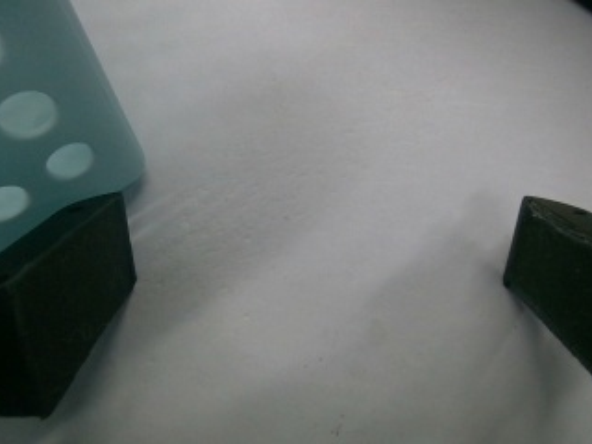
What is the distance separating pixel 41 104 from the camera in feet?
0.21

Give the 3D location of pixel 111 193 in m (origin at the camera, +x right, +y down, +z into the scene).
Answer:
(-0.039, -0.006, 0.085)

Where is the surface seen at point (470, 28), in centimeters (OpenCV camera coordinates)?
(5.8, -6.4, 13.2)

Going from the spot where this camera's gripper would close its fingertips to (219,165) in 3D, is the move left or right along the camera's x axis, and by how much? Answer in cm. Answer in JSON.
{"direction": "left", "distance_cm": 3.0}

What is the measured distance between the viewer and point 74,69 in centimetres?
6.6

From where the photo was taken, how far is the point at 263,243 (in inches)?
3.83

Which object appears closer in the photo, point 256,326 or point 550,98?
point 256,326

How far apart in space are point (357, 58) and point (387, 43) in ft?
0.04

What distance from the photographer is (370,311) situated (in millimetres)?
91

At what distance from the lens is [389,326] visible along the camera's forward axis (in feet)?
0.29

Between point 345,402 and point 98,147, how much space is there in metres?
0.07

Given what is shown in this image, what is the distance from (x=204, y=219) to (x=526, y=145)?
9.1cm

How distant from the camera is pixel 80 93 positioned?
0.07 m

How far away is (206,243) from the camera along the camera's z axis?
0.10 meters

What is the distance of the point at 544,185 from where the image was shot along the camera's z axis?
107 millimetres

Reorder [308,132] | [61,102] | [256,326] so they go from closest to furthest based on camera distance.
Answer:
1. [61,102]
2. [256,326]
3. [308,132]

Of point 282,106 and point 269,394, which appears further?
point 282,106

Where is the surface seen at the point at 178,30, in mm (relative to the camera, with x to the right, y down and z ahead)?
(-37, -61, 127)

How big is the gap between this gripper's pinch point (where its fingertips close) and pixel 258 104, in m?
0.04

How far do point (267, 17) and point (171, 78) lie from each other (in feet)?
0.13

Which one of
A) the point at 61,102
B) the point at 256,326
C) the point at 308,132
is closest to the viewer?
the point at 61,102

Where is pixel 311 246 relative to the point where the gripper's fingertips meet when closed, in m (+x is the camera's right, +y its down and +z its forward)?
(-0.006, 0.000, -0.015)

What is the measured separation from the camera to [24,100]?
0.06 m

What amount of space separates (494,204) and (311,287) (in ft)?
0.17

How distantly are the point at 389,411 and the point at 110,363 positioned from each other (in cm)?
6.0

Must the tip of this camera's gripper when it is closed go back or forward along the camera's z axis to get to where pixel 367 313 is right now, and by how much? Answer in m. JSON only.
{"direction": "back", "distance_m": 0.022}

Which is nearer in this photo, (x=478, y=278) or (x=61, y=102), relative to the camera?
(x=61, y=102)
